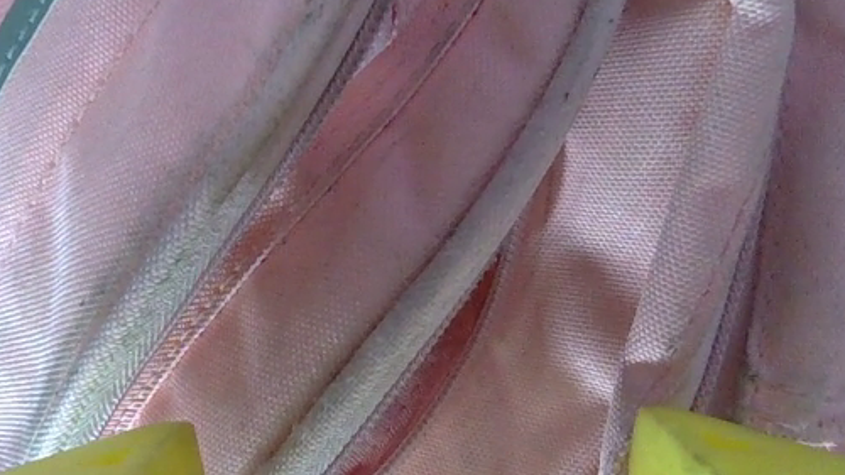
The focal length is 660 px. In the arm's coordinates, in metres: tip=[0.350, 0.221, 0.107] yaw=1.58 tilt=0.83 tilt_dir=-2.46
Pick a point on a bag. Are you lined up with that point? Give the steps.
Bag: at (264, 65)
Where the gripper would land if it went straight down: (513, 415)
Error right in the image ~ -0.010 m
Error up in the image ~ 0.052 m
Image right, in the arm's axes = (cos(yaw), sin(yaw)) = (cos(1.58), sin(1.58)) = (-0.009, 1.000)
Image up, in the arm's axes = (-sin(yaw), cos(yaw)) = (-1.000, -0.009)
Move = error right * image right + error up * image up = -0.010 * (-0.009, 1.000) + 0.052 * (-1.000, -0.009) = (-0.052, -0.010) m
New position = tip + move = (0.350, 0.221) + (-0.052, -0.010) = (0.298, 0.211) m
Distance to move = sqrt((-0.052)**2 + (-0.010)**2) = 0.053 m
Lined up (within 0.02 m)? 0.053 >= 0.02, so no
